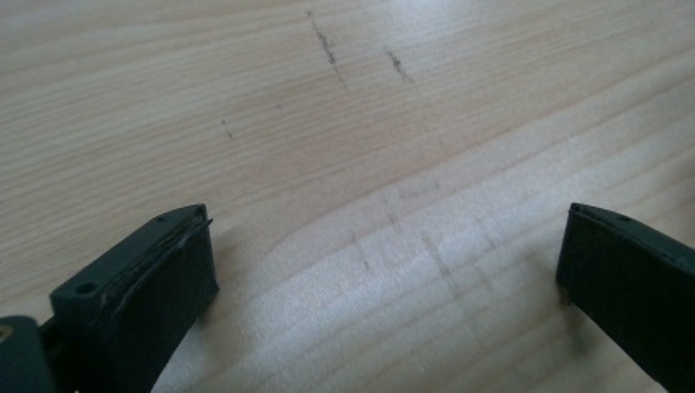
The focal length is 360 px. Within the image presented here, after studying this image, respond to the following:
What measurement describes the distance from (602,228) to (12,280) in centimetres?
14.9

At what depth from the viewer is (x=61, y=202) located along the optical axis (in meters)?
0.108

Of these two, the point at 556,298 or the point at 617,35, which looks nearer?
the point at 556,298

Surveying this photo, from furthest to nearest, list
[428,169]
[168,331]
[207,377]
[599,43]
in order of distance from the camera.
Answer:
1. [599,43]
2. [428,169]
3. [207,377]
4. [168,331]

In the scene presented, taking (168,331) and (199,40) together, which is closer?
(168,331)

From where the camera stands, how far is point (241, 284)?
0.322ft

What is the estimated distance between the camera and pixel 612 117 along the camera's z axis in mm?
119

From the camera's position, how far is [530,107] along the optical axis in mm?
121

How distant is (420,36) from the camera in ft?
0.440

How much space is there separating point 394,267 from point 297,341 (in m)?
0.032

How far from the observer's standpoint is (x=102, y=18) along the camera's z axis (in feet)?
0.459

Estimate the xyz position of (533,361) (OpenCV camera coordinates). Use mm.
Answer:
(47, 42, 90)

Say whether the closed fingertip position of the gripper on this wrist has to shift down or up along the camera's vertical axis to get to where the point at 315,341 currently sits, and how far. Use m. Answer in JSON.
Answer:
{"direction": "down", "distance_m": 0.030}

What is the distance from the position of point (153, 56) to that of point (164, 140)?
3.9cm

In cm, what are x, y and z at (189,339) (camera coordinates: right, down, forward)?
(-4.1, 3.7, 9.2)

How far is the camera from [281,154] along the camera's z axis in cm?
11.4

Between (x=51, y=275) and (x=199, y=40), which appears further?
(x=199, y=40)

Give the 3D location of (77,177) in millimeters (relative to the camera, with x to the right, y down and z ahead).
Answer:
(-86, -6, 112)

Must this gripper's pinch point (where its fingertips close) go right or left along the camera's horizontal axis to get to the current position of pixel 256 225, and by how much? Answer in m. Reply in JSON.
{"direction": "left", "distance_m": 0.037}

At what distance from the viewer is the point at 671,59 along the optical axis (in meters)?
0.128

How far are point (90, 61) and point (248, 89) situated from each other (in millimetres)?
62

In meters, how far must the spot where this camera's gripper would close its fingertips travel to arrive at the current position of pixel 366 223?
0.010

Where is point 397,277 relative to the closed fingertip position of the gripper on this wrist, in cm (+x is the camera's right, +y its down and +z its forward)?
(0.4, 1.5, -1.5)

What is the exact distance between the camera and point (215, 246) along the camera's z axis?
4.02 inches

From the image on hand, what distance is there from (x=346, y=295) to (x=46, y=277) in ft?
0.277

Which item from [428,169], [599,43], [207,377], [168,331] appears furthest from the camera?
[599,43]

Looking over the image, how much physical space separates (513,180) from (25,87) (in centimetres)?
17.1
